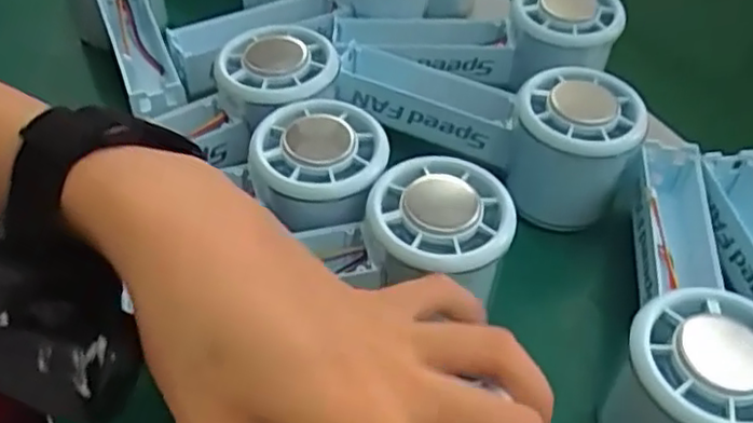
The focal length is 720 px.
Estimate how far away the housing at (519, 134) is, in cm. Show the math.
Edges: (345, 47), (615, 192)
Actual size ≈ 15.0 cm
Apparent size = √((615 − 345)² + (192 − 47)²) = 306 px
Distance from the camera = focal length × actual size ÷ apparent size = 720 × 15.0 ÷ 306 = 35.3 cm
